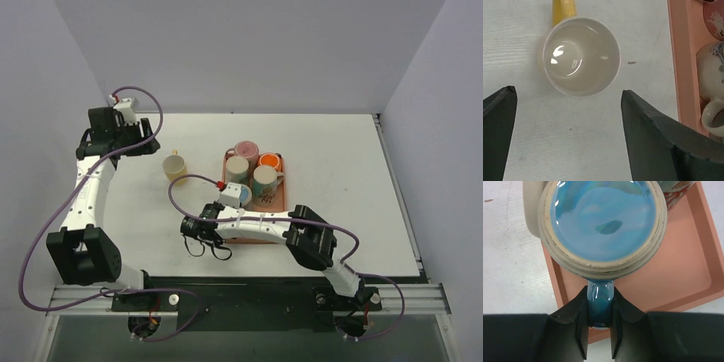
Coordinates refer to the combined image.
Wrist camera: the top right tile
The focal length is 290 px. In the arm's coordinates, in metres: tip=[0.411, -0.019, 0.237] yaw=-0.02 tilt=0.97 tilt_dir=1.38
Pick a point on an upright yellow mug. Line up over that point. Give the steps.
Upright yellow mug: pixel (579, 57)
Where the gripper would land: (532, 87)
Error right in the picture ~ 0.062 m
Error up in the picture ~ 0.041 m
Picture right, in the arm's axes = (cos(yaw), sin(yaw)) = (cos(-0.02), sin(-0.02)) = (1.000, -0.020)
Picture up, in the arm's axes = (-sin(yaw), cos(yaw)) = (0.020, 1.000)
Move = error right * picture right + error up * picture up = 0.062 * (1.000, -0.020) + 0.041 * (0.020, 1.000) = (0.063, 0.040) m
New position = tip + move = (0.411, -0.019) + (0.063, 0.040) = (0.474, 0.021) m
Distance to move = sqrt(0.063**2 + 0.040**2) = 0.075 m
Lined up already (within 0.02 m)? 0.075 >= 0.02, so no
